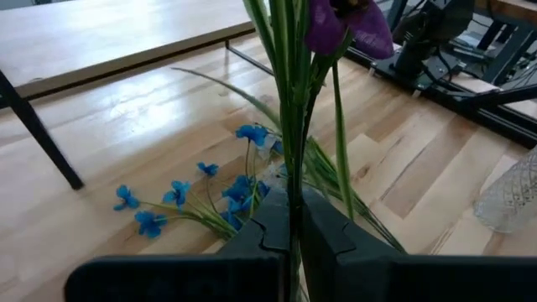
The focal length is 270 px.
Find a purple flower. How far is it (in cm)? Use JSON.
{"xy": [349, 18], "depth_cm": 8.8}
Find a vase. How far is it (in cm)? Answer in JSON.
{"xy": [506, 204], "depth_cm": 31.1}
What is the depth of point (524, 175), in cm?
28.6
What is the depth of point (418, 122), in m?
0.498
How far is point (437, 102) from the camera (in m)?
0.542
